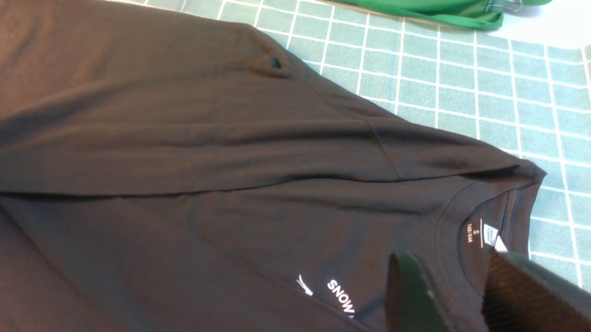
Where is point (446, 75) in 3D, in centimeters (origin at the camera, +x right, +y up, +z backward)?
(17.1, 11.8, -50.4)

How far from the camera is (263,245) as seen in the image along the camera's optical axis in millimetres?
392

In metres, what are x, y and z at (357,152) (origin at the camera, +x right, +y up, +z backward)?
(0.057, 0.022, -0.442)

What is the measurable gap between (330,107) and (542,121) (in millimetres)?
240

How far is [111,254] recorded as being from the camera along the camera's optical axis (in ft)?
1.250

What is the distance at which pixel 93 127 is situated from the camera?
442 mm

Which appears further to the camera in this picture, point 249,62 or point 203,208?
point 249,62

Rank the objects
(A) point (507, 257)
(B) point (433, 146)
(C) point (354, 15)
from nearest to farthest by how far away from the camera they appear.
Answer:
(A) point (507, 257)
(B) point (433, 146)
(C) point (354, 15)

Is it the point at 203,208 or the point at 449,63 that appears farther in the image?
the point at 449,63

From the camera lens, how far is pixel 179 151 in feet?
1.419

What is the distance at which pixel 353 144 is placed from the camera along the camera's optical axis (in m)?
0.447

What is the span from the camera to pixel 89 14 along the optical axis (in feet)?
1.733

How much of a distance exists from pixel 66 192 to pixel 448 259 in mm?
370

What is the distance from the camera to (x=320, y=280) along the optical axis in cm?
37.8

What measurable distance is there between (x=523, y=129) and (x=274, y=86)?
0.282 m

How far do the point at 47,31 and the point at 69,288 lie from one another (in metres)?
0.332

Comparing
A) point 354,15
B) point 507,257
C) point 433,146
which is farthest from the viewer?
point 354,15

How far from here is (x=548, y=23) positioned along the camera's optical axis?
54.9 cm

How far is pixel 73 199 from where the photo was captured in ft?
1.331

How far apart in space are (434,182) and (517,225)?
8.7cm

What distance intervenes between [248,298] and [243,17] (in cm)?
35.6

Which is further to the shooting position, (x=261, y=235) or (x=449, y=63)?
(x=449, y=63)

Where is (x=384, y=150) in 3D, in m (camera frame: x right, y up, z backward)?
(0.086, 0.025, -0.444)
